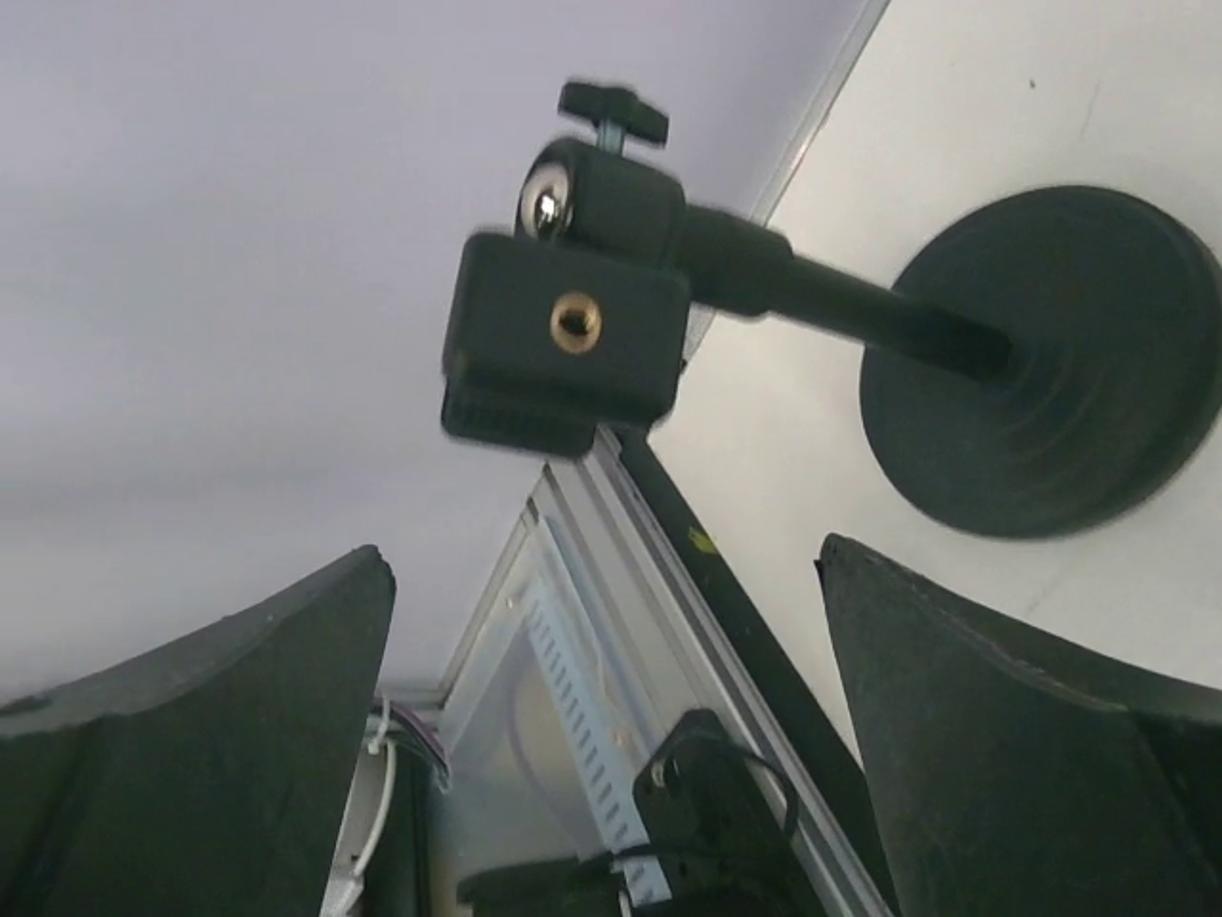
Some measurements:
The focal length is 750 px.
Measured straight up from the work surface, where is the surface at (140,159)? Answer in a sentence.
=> Its height is 24.9 cm.
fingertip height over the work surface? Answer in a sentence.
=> I'd estimate 15.4 cm.
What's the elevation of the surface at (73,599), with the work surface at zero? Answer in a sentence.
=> Its height is 25.6 cm.
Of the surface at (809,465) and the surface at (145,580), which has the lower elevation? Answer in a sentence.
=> It's the surface at (809,465).
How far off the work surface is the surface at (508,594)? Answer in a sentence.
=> It's 0.0 cm up.
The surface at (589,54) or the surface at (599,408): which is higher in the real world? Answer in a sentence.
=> The surface at (599,408) is higher.
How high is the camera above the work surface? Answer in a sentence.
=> The camera is at 23.6 cm.
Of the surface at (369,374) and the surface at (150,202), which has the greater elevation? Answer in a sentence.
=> The surface at (150,202) is higher.
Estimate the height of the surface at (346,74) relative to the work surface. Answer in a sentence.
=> Its height is 18.1 cm.
